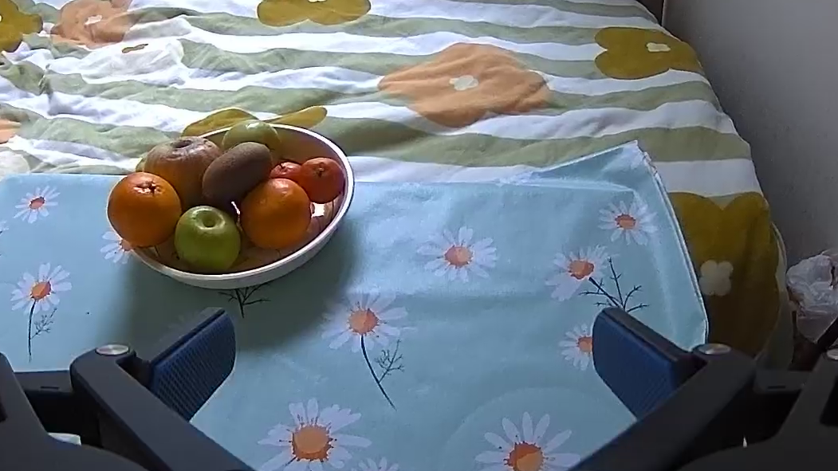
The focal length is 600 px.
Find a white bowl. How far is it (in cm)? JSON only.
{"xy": [338, 209], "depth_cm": 48.5}
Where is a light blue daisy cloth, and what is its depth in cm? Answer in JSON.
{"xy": [466, 289], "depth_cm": 45.3}
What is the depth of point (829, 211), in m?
0.82
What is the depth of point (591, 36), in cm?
118.7
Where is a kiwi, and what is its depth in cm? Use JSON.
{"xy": [237, 173], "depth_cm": 46.5}
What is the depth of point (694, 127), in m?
0.86
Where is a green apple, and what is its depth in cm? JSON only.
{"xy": [206, 235], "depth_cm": 43.1}
